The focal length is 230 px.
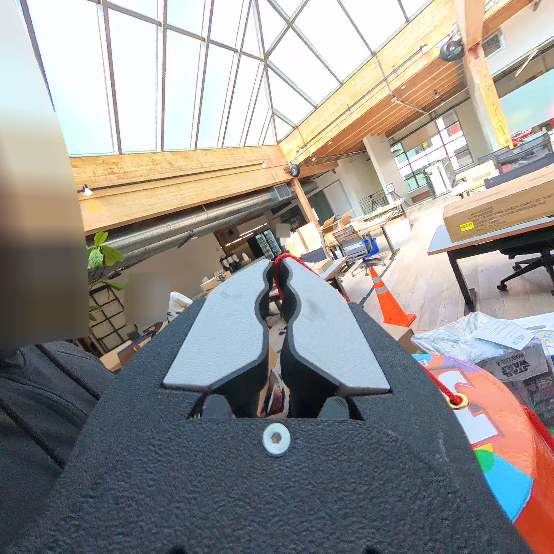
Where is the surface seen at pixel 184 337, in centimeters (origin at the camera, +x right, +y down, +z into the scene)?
(-3.1, 2.0, 7.7)

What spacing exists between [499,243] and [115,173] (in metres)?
5.30

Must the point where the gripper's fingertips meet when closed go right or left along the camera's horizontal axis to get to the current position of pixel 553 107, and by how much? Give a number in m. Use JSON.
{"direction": "right", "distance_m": 5.874}

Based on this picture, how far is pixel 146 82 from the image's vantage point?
3.97 meters

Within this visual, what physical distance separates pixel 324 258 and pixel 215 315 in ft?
11.52

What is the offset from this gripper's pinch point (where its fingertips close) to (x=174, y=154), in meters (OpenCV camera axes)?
(-2.200, -2.625, 4.842)

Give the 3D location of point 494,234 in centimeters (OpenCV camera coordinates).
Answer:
(155.6, -30.6, 166.0)

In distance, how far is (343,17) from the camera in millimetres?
4754

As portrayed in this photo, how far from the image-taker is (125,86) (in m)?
3.78

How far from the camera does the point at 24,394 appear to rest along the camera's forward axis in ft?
0.88

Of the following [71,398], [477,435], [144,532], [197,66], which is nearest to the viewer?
[144,532]

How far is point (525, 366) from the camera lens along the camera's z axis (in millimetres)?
509

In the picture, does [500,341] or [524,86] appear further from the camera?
[524,86]

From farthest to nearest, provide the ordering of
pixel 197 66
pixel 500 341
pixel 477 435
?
pixel 197 66, pixel 500 341, pixel 477 435

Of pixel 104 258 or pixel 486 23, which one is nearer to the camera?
pixel 104 258

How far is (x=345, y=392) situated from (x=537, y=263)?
302.9 centimetres

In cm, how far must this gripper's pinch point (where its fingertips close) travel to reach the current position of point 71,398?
35.9

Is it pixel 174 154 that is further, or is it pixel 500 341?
pixel 174 154

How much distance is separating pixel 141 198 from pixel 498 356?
5083 millimetres

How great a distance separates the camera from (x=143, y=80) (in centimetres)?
393.1

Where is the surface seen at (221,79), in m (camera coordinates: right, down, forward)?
(-1.183, -4.199, 4.949)

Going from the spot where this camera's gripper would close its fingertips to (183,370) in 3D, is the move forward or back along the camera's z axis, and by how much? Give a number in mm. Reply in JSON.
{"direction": "back", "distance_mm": 77}

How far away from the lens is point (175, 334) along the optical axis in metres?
0.08

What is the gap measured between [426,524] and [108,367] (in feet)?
12.95

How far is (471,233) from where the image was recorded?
178.1 centimetres

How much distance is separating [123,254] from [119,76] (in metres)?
3.09

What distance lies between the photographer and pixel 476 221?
173.5cm
